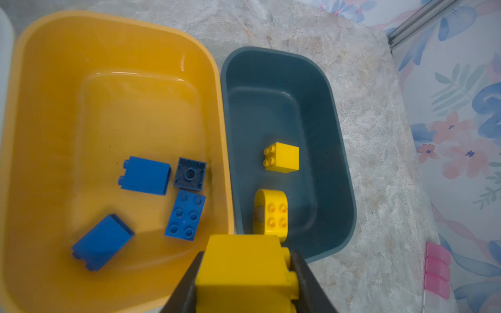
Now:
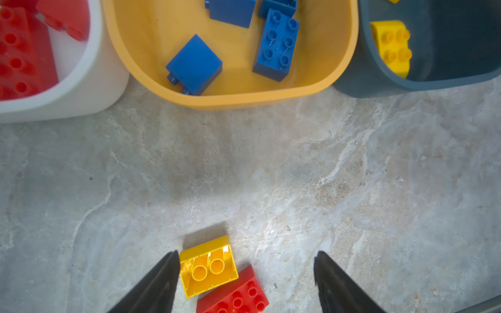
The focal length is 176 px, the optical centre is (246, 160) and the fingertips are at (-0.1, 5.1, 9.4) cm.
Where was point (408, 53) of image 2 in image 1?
[287, 221]
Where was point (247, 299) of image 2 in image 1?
out of view
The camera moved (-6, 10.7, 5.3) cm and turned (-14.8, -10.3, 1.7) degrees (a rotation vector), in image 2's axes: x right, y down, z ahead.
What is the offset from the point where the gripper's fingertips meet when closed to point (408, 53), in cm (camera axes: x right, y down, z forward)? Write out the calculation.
In image 1: (287, 221)
Lens distortion: small, but non-square pixels can throw off triangulation
Depth ≈ 16.1 cm
Right of the camera ≈ 14.9 cm
Down from the camera ≈ -9.2 cm
Offset = (right, down, depth) - fingertips = (14.9, -9.2, 16.1) - (-0.1, 5.1, 9.4) = (15.0, -14.3, 6.7) cm
Between the fingers? no
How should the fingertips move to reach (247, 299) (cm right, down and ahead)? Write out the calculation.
In image 1: out of view, so can't triangulate
Depth ≈ 16.8 cm
Right of the camera ≈ 0.1 cm
Down from the camera ≈ 12.5 cm
Offset = (right, down, depth) - fingertips = (0.1, 12.5, 16.8) - (-0.1, 5.1, 9.4) = (0.2, 7.4, 7.4) cm
Between the fingers? no
